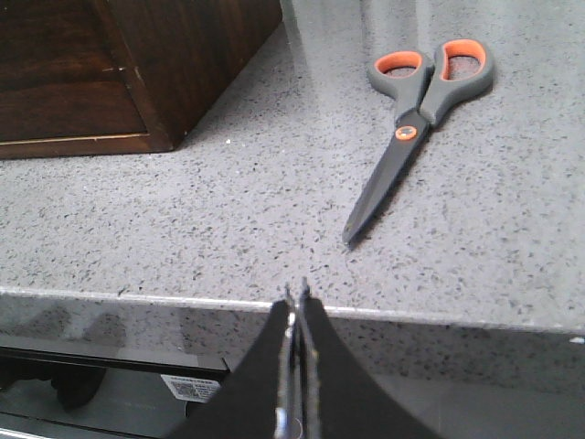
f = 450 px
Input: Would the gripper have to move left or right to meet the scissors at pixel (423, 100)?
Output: Right, that's it.
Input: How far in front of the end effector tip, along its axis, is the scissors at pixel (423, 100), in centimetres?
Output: Approx. 16.1 cm.
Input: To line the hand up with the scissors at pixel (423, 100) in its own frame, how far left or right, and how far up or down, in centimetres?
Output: It's 7.4 cm right and 4.0 cm up in the gripper's frame.
